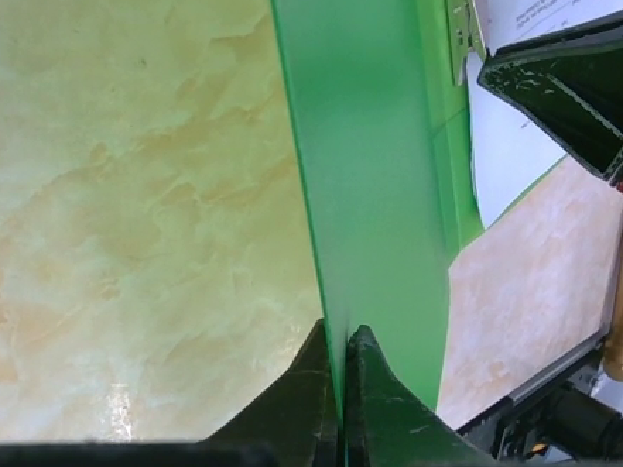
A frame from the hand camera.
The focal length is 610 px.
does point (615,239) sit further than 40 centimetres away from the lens Yep
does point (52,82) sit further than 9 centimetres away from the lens Yep
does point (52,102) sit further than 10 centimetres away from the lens Yep
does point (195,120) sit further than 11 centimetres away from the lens Yep
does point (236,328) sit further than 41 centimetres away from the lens Nope
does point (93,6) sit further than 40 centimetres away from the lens Nope
